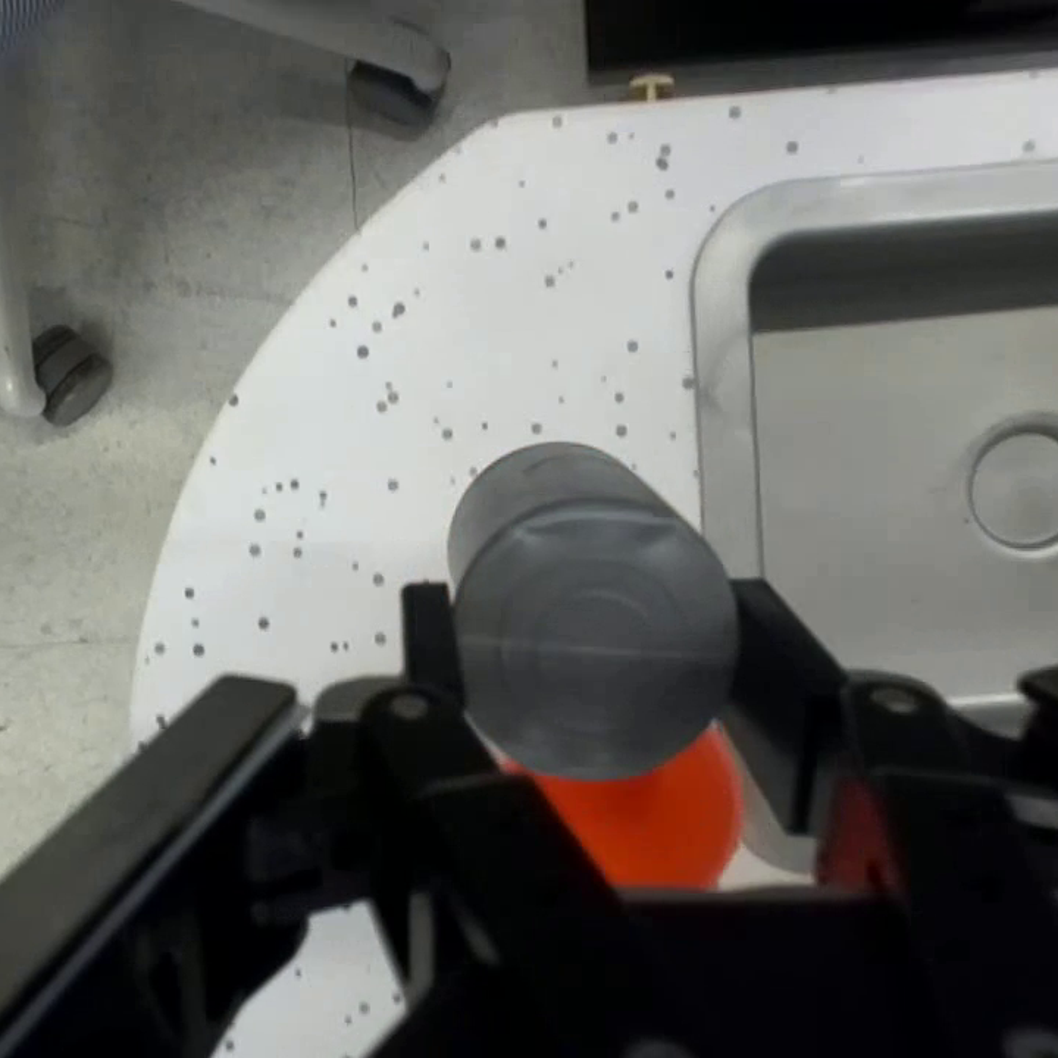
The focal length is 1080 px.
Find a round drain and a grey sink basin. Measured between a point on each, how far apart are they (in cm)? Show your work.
Round drain: pixel (1027, 490), depth ≈ 35.0 cm
Grey sink basin: pixel (1027, 379), depth ≈ 34.7 cm
Difference across the image ≈ 3.5 cm
Depth difference = 35.0 - 34.7 = 0.3 cm
Total distance = √(difference across the image² + depth difference²) = √(3.5² + 0.3²) = 3.5 cm
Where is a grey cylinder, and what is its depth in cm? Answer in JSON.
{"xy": [597, 612], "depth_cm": 15.5}
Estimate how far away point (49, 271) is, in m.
0.834
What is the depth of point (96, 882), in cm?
9.5
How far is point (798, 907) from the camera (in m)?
0.097
